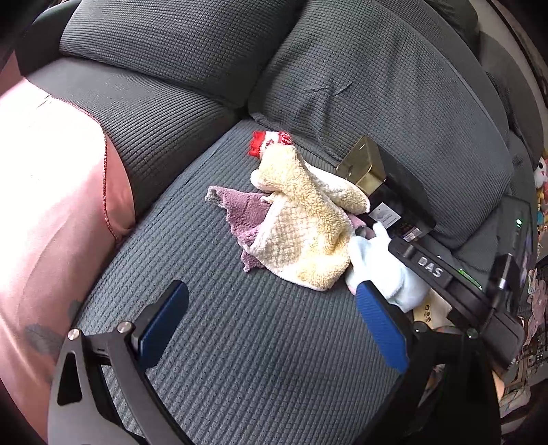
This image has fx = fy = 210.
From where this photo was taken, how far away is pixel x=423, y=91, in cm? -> approximately 24.6 centimeters
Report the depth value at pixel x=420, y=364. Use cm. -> approximately 4.5 centimeters
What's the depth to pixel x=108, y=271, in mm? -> approximately 146 millimeters
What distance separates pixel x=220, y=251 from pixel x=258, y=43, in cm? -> approximately 33.3 centimeters
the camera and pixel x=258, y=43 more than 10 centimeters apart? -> yep
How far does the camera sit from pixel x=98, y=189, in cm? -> approximately 15.0 centimeters
